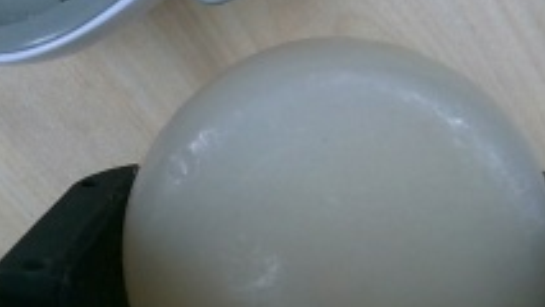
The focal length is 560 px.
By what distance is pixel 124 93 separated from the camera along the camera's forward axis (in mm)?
174

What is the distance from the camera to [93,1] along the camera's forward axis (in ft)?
0.37

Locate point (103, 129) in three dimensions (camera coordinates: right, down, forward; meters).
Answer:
(-0.053, -0.008, 0.176)

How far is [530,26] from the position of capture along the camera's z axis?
0.593ft

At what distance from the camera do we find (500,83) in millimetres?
184

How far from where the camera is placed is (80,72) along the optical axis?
0.563 ft

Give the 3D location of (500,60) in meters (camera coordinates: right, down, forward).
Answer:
(0.075, -0.031, 0.182)

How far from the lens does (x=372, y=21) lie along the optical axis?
0.18 meters

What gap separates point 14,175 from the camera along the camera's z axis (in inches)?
6.97

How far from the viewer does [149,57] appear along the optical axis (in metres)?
0.17

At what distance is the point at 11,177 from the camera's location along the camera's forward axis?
177 millimetres
